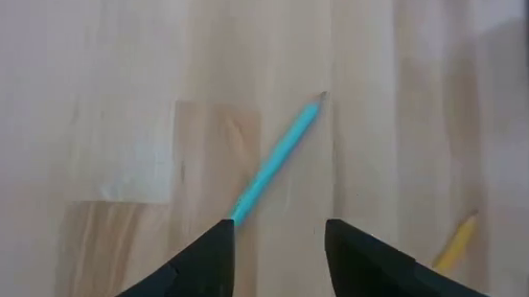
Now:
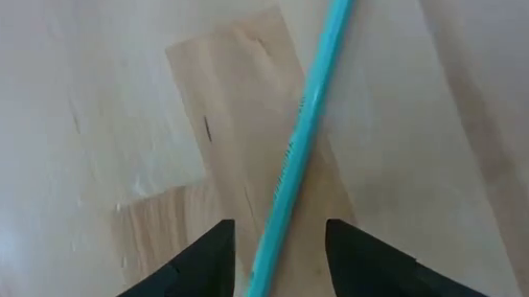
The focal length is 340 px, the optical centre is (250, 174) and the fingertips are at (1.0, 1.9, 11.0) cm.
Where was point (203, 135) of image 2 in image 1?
[178, 173]
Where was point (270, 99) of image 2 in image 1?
[233, 169]
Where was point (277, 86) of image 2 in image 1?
[242, 162]
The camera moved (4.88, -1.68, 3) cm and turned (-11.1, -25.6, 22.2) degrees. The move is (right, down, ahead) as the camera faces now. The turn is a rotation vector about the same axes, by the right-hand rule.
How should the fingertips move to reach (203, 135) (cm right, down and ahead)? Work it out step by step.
Match in image 1: (178, 173)
Lens distortion: small
Corrected for the turn = (178, 173) rotated by (11.1, 25.6, -22.2) degrees = (321, 105)
Parallax in x = 321 - 203 = 118 px
Pixels from centre = 321 - 250 = 71 px
Depth = (focal length × move right - pixels from centre × move ahead) / parallax = (340 × 4.88 - 71 × 3) / 118 = (1659.2 - 213) / 118 = 1446.2 / 118 = 12.3 cm
Right of the camera = (x - centre x) × depth / focal length = (203 - 250) × 12.3 / 340 = -1.7 cm
Down from the camera = (y - centre y) × depth / focal length = (135 - 174) × 12.3 / 340 = -1.4 cm
Offset = (right, down, depth) - fingertips = (-1.7, -1.4, 12.3) - (1.0, 1.9, 11.0) = (-2.7, -3.3, 1.3) cm
Is that point where the fingertips would close? no
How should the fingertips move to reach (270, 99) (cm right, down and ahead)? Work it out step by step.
Match in image 1: (233, 169)
Lens distortion: small
Corrected for the turn = (233, 169) rotated by (11.1, 25.6, -22.2) degrees = (376, 76)
Parallax in x = 376 - 270 = 106 px
Pixels from centre = 376 - 250 = 126 px
Depth = (focal length × move right - pixels from centre × move ahead) / parallax = (340 × 4.88 - 126 × 3) / 106 = (1659.2 - 378) / 106 = 1281.2 / 106 = 12.1 cm
Right of the camera = (x - centre x) × depth / focal length = (270 - 250) × 12.1 / 340 = 0.7 cm
Down from the camera = (y - centre y) × depth / focal length = (99 - 174) × 12.1 / 340 = -2.7 cm
Offset = (right, down, depth) - fingertips = (0.7, -2.7, 12.1) - (1.0, 1.9, 11.0) = (-0.3, -4.6, 1.1) cm
Is that point where the fingertips would close? no
